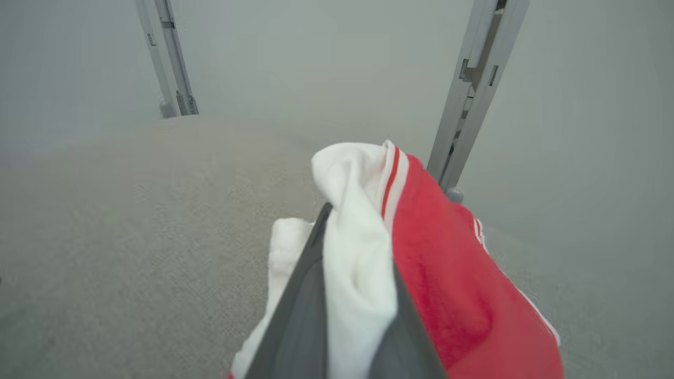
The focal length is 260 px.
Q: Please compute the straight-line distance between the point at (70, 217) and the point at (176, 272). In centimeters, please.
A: 15.2
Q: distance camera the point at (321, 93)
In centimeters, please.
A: 68.8
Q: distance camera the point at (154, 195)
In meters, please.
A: 0.289
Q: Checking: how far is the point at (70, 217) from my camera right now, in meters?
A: 0.257
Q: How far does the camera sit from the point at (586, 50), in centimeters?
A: 37.7
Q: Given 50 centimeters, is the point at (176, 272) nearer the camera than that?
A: yes
